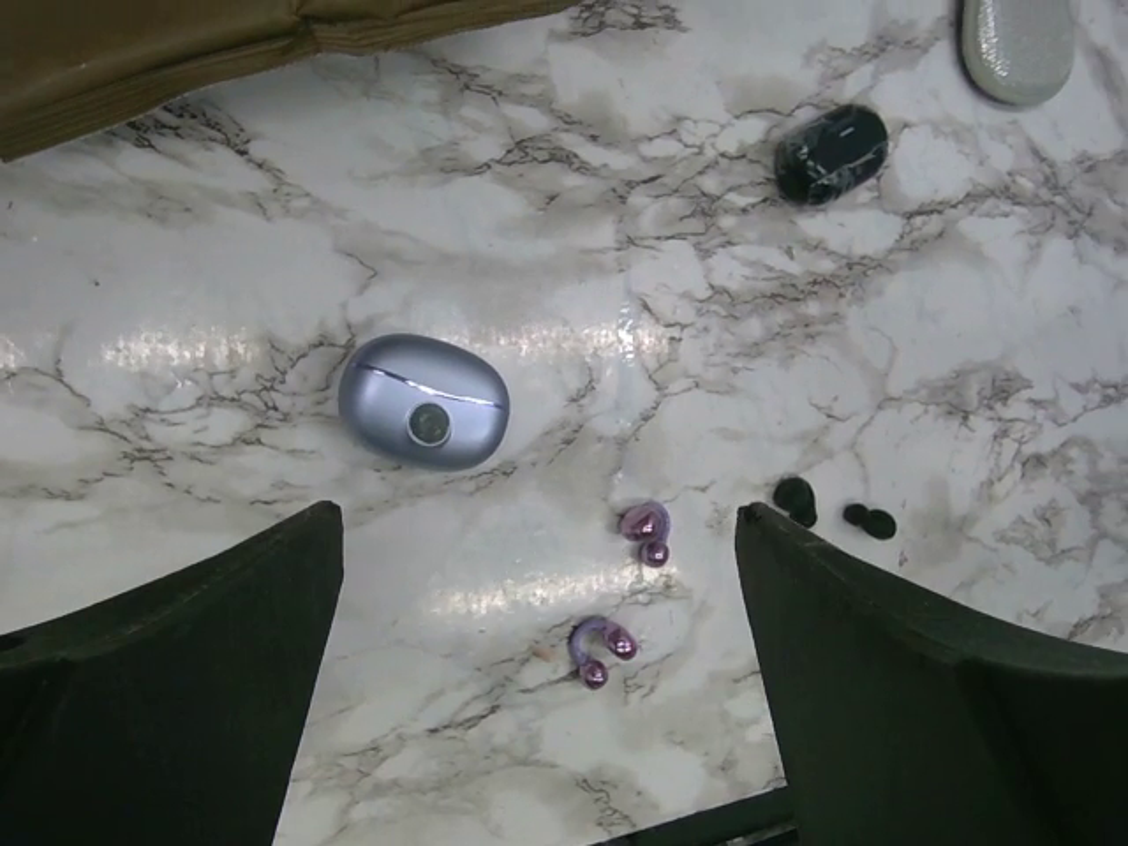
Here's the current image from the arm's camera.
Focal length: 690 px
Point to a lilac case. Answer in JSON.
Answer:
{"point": [423, 399]}
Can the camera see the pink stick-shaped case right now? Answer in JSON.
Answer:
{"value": false}
